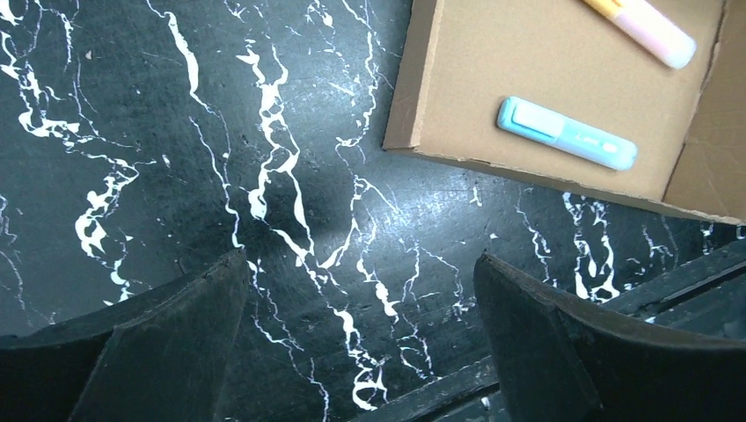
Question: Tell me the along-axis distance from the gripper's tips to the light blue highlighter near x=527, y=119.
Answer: 141 millimeters

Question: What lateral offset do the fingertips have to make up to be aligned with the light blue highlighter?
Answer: 116 millimeters right

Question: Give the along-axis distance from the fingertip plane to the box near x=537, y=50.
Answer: 191 millimeters

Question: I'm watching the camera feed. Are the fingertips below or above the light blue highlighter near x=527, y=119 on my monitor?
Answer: below

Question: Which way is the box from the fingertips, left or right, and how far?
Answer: 129 millimeters right

